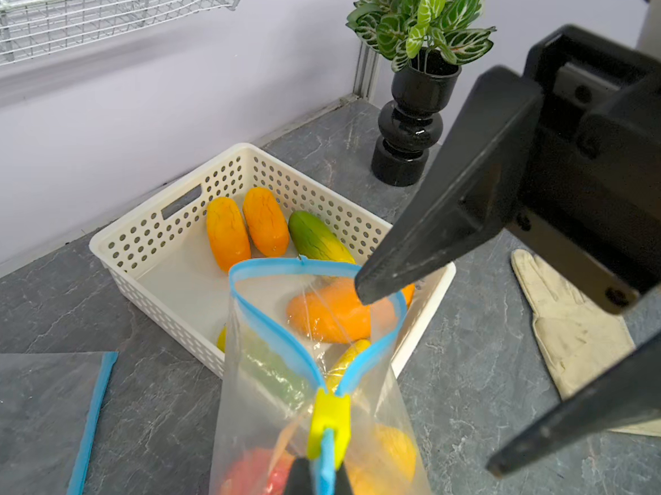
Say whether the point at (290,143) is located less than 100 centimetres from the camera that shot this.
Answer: yes
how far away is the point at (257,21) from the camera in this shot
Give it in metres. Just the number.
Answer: 0.60
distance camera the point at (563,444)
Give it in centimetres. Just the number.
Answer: 8
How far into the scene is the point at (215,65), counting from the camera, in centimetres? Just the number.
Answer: 59
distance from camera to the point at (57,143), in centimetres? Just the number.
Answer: 46
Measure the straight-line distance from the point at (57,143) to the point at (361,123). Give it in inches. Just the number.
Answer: 21
